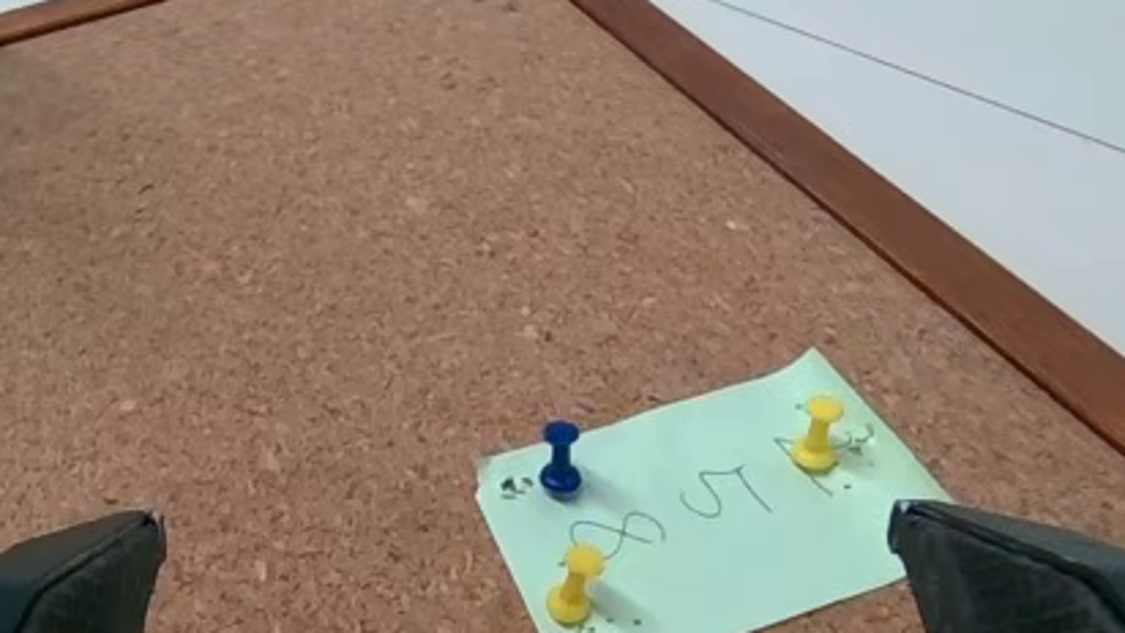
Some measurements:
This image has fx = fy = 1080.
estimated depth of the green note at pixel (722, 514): 19 centimeters
